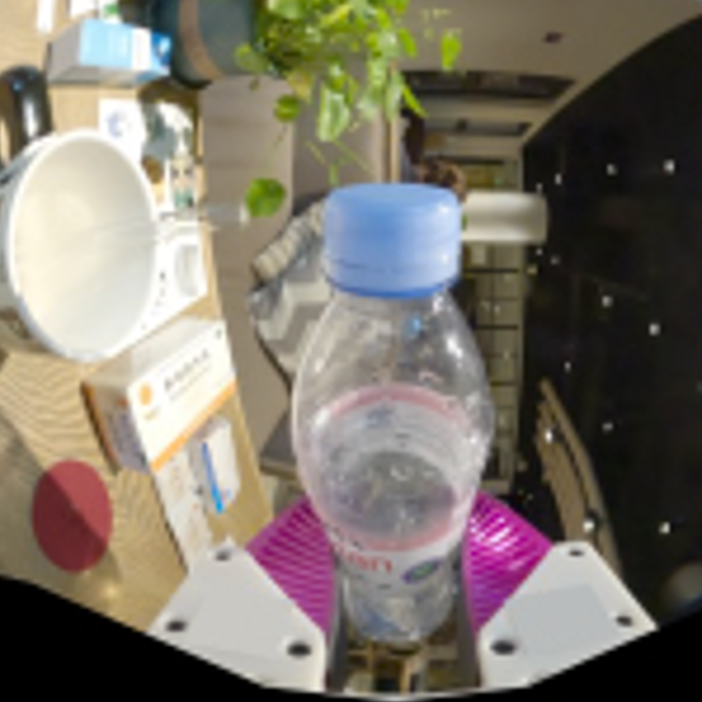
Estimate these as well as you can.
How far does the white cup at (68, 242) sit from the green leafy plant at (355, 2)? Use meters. 0.26
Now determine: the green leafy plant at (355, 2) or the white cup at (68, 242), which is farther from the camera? green leafy plant
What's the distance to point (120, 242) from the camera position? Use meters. 0.16
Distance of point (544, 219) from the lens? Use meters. 4.60
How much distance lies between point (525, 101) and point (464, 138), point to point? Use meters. 1.85
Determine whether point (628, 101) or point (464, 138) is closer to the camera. point (628, 101)
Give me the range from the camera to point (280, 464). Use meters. 1.11
